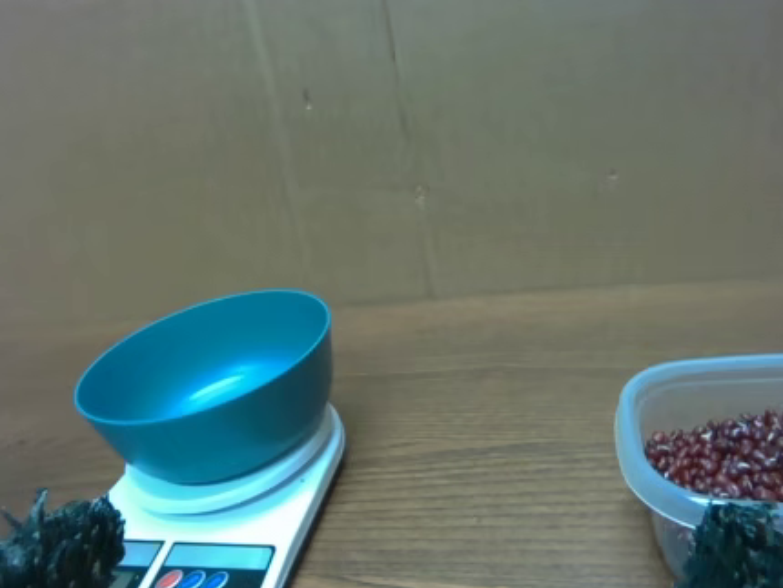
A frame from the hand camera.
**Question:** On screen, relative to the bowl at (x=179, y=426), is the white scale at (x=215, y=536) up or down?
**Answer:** Down.

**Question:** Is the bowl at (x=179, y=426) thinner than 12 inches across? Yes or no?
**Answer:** Yes.

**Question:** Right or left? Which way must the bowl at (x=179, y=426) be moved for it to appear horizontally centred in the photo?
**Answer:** Right.

